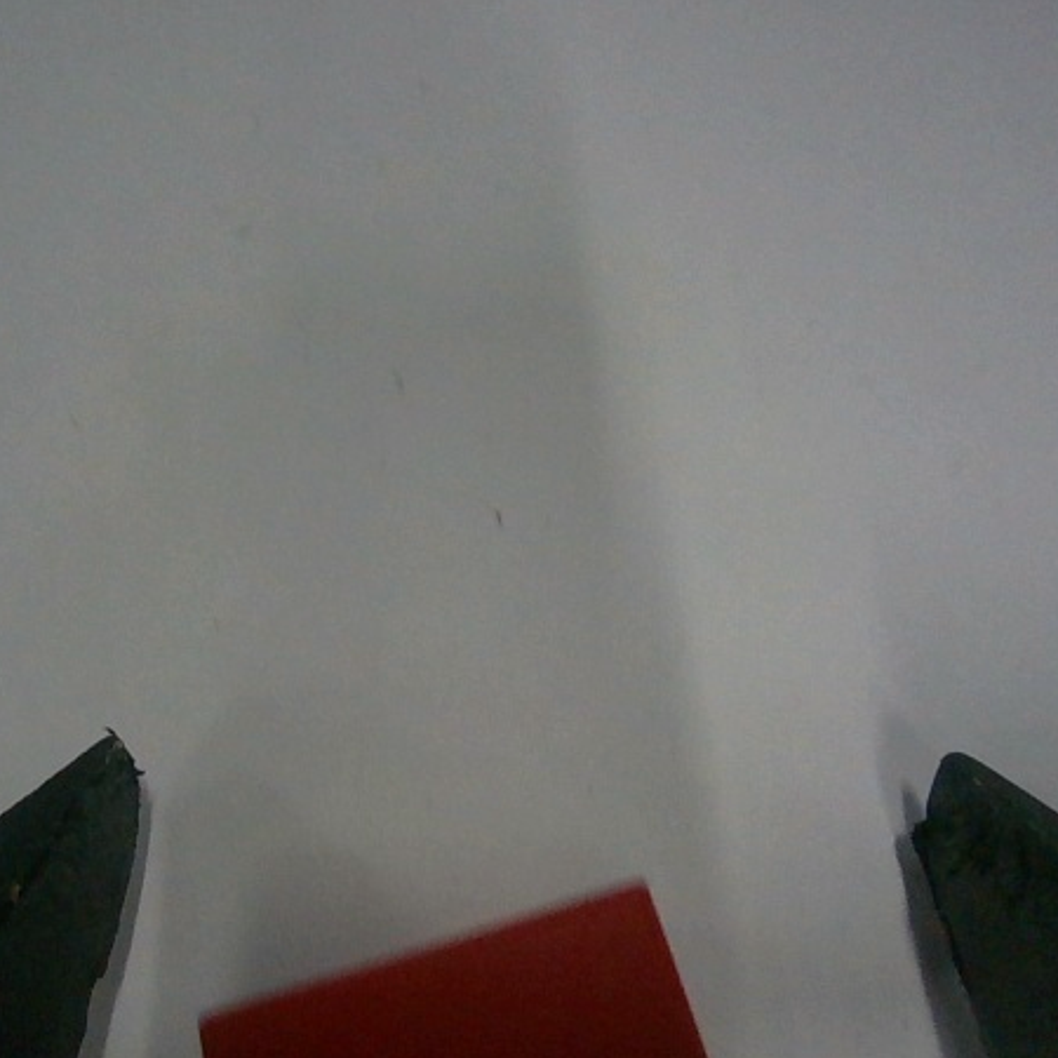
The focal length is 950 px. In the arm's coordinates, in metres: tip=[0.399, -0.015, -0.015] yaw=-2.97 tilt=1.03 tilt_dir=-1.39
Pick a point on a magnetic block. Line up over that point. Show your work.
Magnetic block: at (461, 1019)
Spot straight below the gripper: (525, 795)
Error right in the image: about -0.007 m
Error up in the image: about -0.025 m
Image right, in the arm's axes = (cos(yaw), sin(yaw)) = (cos(-2.97), sin(-2.97)) = (-0.985, -0.171)
Image up, in the arm's axes = (-sin(yaw), cos(yaw)) = (0.171, -0.985)
Move = error right * image right + error up * image up = -0.007 * (-0.985, -0.171) + (-0.025) * (0.171, -0.985) = (0.003, 0.026) m
New position = tip + move = (0.399, -0.015) + (0.003, 0.026) = (0.402, 0.011) m
Length of the move = sqrt(0.003^2 + 0.026^2) = 0.026 m
Already lined up (within 0.02 m)? 0.026 >= 0.02, so no
